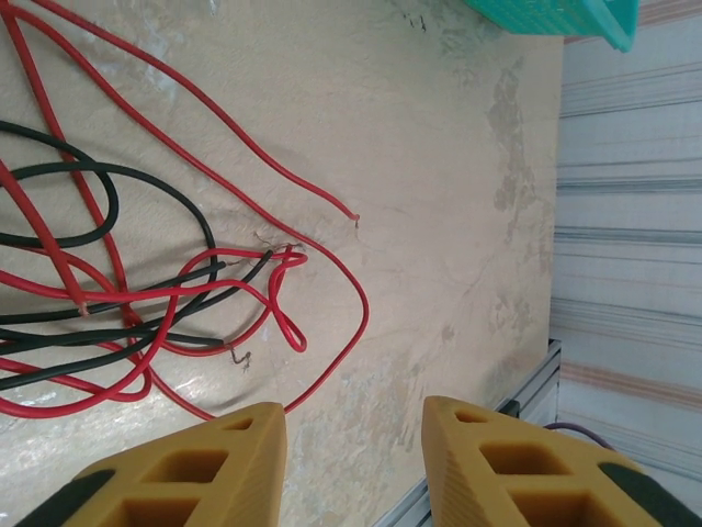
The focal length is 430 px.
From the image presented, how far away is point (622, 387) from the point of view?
65.2 cm

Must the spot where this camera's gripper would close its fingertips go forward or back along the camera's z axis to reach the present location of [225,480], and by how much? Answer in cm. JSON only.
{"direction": "back", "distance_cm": 3.2}

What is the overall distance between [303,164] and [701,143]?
0.587 m

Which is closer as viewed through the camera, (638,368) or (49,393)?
(49,393)

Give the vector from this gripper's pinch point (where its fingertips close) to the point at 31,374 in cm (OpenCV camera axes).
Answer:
(-10.1, 0.2, 4.0)

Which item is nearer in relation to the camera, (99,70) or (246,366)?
(99,70)

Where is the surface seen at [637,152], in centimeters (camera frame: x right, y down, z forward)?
(41.0, -15.3, 59.6)

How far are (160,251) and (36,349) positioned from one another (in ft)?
0.185

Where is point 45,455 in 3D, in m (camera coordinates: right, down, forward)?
(-0.111, 0.071, 0.155)

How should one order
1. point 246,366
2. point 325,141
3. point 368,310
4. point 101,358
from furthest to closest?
1. point 368,310
2. point 325,141
3. point 246,366
4. point 101,358

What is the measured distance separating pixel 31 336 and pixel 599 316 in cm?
72.0

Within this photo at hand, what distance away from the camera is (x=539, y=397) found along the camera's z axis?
63.4 centimetres

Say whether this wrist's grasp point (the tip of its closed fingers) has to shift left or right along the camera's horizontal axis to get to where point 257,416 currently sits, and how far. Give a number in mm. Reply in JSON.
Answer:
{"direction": "left", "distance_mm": 18}

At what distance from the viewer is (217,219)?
201mm

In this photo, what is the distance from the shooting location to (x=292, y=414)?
0.250 m

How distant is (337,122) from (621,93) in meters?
0.544

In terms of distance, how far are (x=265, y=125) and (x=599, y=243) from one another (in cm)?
60.2

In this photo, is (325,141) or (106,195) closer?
(106,195)

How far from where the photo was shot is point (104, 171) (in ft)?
0.497

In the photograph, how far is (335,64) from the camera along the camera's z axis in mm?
250

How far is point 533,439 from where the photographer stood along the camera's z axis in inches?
2.78

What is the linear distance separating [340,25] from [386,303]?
184 mm

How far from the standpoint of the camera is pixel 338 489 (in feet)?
0.947

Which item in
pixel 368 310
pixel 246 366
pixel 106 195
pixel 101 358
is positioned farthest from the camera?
pixel 368 310

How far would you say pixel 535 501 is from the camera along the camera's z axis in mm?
59

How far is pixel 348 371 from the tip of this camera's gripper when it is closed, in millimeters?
196

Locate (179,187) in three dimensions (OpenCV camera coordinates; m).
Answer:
(-0.073, -0.032, 0.185)
